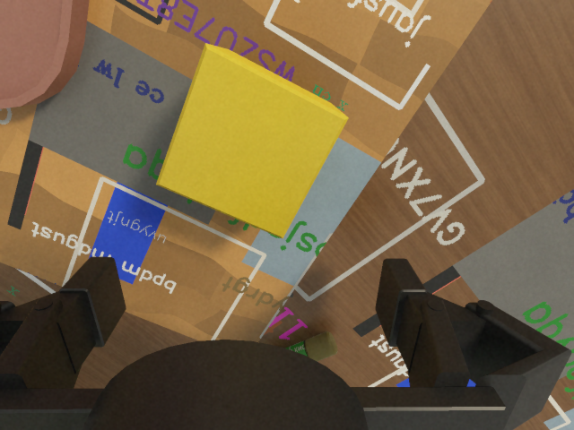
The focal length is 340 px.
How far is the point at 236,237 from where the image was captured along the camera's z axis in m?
0.159

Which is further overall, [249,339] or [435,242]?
[249,339]

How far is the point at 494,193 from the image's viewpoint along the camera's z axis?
0.151 m

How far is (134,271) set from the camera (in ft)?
0.545

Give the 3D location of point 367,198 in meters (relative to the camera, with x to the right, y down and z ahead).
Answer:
(0.036, -0.007, 0.152)

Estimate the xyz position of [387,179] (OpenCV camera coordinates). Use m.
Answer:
(0.044, -0.016, 0.148)

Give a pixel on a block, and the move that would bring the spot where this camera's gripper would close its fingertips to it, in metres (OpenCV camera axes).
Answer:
[248,141], offset (0.003, -0.048, -0.033)

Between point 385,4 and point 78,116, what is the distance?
125 mm

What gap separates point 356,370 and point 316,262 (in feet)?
0.254

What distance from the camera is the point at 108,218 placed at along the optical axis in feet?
0.506

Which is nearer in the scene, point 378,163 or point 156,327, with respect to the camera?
point 378,163

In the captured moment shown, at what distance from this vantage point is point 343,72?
5.12 inches

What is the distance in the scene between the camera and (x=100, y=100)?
0.438 feet

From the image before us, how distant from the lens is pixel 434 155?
0.144 m

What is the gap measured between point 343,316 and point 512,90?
12.7 centimetres

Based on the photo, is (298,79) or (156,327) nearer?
(298,79)

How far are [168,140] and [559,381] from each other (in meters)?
0.253

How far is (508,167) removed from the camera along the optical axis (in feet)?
0.481
